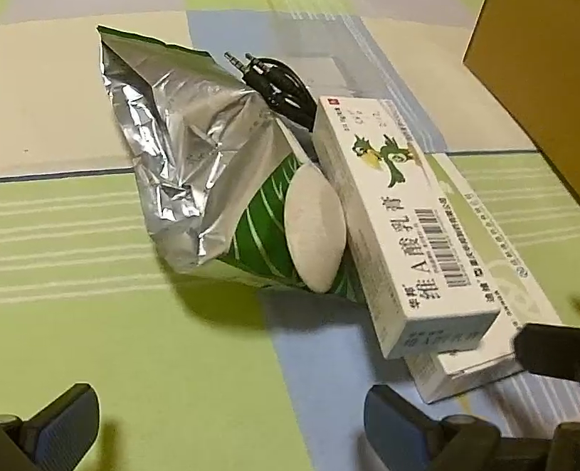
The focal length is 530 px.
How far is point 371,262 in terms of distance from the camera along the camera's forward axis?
0.643ft

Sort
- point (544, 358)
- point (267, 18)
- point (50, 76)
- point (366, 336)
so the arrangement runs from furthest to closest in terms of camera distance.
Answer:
point (267, 18) → point (50, 76) → point (366, 336) → point (544, 358)

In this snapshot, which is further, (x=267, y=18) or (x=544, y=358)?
(x=267, y=18)

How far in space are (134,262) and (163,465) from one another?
0.297 ft

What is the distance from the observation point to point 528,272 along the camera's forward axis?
0.230 meters

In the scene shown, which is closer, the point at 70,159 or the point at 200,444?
the point at 200,444

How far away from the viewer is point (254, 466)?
0.175m

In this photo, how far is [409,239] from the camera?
7.53 inches

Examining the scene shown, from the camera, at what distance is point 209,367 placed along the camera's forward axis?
0.647 feet

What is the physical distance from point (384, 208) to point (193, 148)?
3.46 inches

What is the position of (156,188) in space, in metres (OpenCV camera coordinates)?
(-0.057, -0.021, 0.226)

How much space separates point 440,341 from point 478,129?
0.703ft

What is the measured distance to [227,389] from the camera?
7.59 inches

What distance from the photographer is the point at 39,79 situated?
0.298m

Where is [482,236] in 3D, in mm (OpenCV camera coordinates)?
(90, 0, 240)

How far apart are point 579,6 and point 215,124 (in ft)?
0.801

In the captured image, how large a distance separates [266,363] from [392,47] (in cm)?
29.6

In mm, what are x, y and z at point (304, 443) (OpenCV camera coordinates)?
(6, 75, 184)

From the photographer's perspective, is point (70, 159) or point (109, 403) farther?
point (70, 159)

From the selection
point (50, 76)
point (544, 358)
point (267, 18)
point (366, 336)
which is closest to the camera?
point (544, 358)

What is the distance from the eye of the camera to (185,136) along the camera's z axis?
0.234 metres

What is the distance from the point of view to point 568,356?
161 mm

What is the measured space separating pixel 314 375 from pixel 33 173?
0.552 ft
